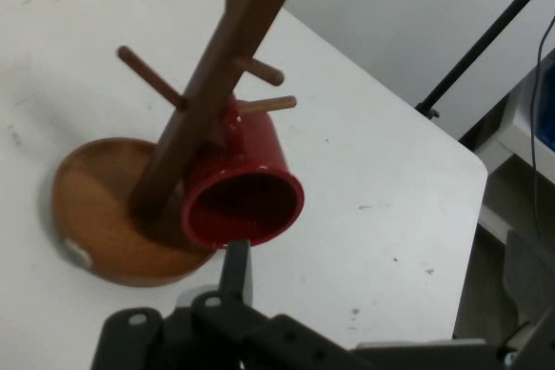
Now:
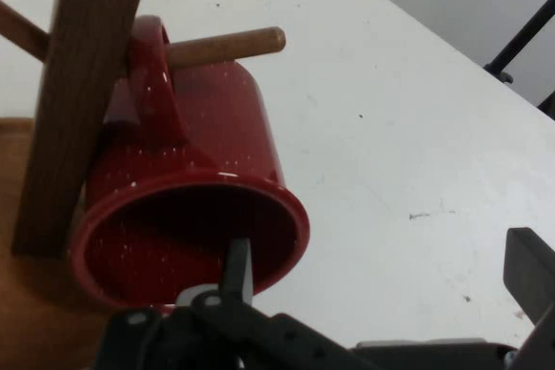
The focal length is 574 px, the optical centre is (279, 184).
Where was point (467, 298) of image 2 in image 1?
[395, 260]
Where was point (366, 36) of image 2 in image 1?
[332, 84]
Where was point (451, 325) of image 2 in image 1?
[384, 275]
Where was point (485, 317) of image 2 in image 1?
[406, 271]
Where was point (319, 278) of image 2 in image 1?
[302, 242]
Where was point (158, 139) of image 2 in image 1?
[231, 150]
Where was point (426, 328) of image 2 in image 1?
[368, 275]
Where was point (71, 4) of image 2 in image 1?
[204, 87]
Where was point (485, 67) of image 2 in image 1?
[417, 106]
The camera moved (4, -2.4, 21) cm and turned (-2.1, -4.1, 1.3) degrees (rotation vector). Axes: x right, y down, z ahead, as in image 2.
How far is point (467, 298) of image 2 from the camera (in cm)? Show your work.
Same point in image 1: (395, 260)
Lens distortion: small
With the camera's turn undone = (395, 260) rotated by (2.1, 4.1, -1.3) degrees = (439, 237)
Shift in y = 237 − 298 = -61 px
Pixels from centre = 237 − 184 = 53 px
Depth = (focal length × move down − pixels from centre × move ahead) ÷ shift = (574 × (-2.4) − 53 × 21) ÷ (-61) = (-1377.6 − 1113) ÷ (-61) = -2490.6 ÷ (-61) = 40.8 cm
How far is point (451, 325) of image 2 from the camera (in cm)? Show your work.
Same point in image 1: (384, 275)
Lens distortion: small
With the camera's turn undone = (384, 275) rotated by (2.1, 4.1, -1.3) degrees = (428, 252)
Shift in y = 252 − 325 = -73 px
Pixels from centre = 252 − 184 = 68 px
Depth = (focal length × move down − pixels from centre × move ahead) ÷ shift = (574 × (-2.4) − 68 × 21) ÷ (-73) = (-1377.6 − 1428) ÷ (-73) = -2805.6 ÷ (-73) = 38.4 cm
